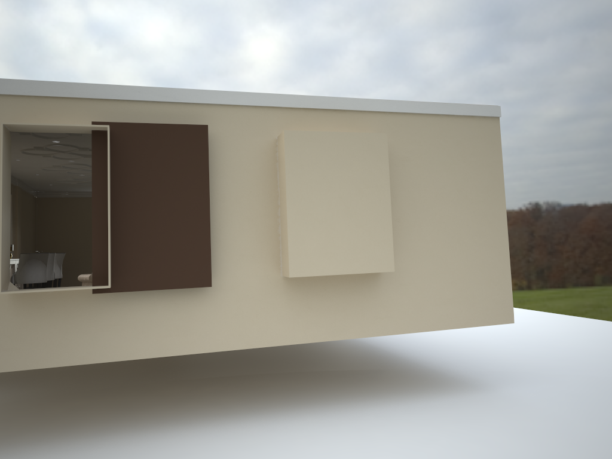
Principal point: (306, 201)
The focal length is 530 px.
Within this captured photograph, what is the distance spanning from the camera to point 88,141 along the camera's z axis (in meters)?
6.98

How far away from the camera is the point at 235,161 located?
16.5ft

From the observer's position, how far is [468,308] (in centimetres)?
562

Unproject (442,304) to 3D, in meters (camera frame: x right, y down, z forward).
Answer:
(1.43, 1.08, 5.53)

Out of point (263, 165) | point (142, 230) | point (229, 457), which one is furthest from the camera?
point (263, 165)

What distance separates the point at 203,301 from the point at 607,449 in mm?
3471

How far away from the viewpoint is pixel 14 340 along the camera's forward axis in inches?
171

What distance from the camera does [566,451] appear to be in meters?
4.04

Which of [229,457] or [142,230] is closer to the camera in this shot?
[229,457]

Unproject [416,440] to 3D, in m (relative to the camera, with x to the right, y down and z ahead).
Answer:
(0.92, 1.99, 4.40)

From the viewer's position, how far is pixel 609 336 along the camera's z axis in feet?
28.1

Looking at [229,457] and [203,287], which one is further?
[203,287]

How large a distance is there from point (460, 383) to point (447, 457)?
2.21 metres

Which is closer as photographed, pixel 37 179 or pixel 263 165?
pixel 263 165

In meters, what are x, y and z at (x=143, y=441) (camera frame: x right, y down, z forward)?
(-1.42, 2.10, 4.62)

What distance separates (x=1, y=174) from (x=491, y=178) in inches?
188

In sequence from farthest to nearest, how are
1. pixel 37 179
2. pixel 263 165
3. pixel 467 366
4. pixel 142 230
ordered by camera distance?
1. pixel 37 179
2. pixel 467 366
3. pixel 263 165
4. pixel 142 230

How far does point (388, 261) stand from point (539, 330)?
5709 mm

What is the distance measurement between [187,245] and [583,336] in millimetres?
7140

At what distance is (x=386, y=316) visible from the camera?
5331 mm

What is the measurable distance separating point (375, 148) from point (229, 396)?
126 inches

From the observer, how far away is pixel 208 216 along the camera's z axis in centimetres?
478

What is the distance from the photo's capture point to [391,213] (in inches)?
215
